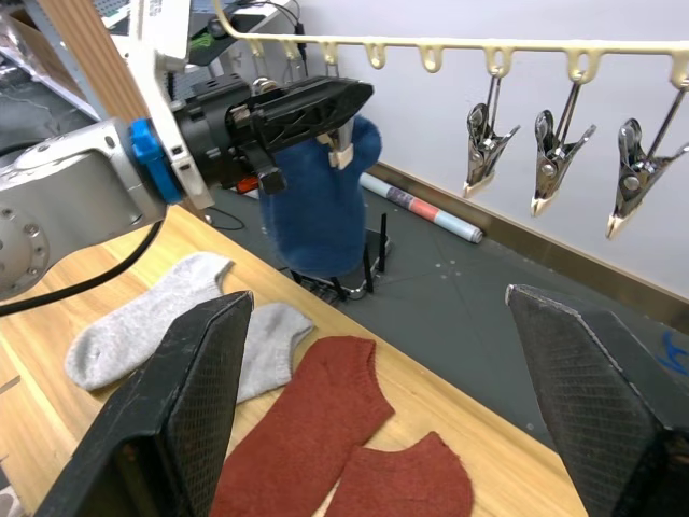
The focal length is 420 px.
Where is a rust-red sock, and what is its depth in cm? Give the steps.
Position in the image: (283, 469)
Edges: (269, 411), (343, 467)
Size in the image = √((343 - 269)² + (467 - 411)²) = 93 px
Actual size ≈ 7.6 cm
Depth = focal length · actual size / size in the image = 420 · 7.6 / 93 = 34.3 cm
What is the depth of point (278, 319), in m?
0.407
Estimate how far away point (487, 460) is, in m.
0.317
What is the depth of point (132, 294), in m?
0.462
